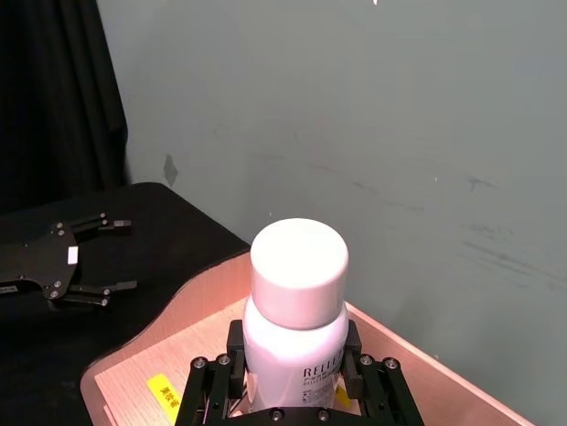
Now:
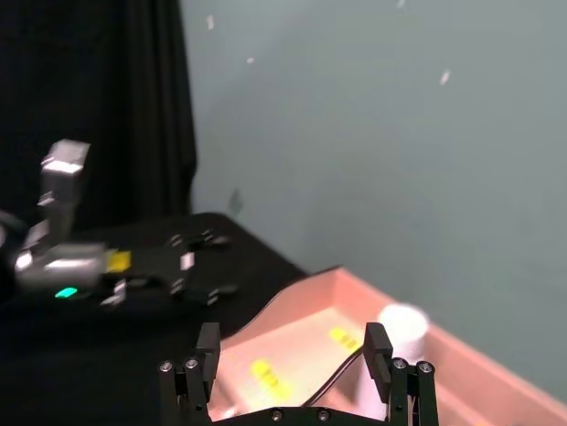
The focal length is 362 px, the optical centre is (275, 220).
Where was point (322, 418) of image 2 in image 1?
on the gripper
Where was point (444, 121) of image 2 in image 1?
[375, 54]
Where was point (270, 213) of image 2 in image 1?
[204, 179]
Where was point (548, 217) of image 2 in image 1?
[497, 167]
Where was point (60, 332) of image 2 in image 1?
out of view
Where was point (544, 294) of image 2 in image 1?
[494, 258]
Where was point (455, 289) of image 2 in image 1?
[400, 255]
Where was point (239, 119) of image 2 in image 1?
[158, 72]
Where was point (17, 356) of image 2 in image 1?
out of view
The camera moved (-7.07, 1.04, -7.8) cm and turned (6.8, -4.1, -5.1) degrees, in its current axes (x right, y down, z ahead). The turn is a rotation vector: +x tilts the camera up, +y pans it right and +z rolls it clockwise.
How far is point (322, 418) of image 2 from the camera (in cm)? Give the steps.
In image 1: it moves with the camera, so can't triangulate
Estimated depth: about 10.6 cm
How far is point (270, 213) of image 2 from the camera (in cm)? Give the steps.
In image 1: (204, 179)
Lens distortion: small
With the camera's turn undone = (204, 179) rotated by (-6.8, 4.1, 5.1) degrees = (233, 217)
Parallax in x = 233 - 270 = -37 px
Pixels from centre = 233 - 275 = -42 px
Depth = (focal length * move right - pixels from centre * move ahead) / parallax = (362 * (-7.07) - (-42) * (-7.8)) / (-37) = (-2559.34 - 327.6) / (-37) = -2886.94 / (-37) = 78.0 cm
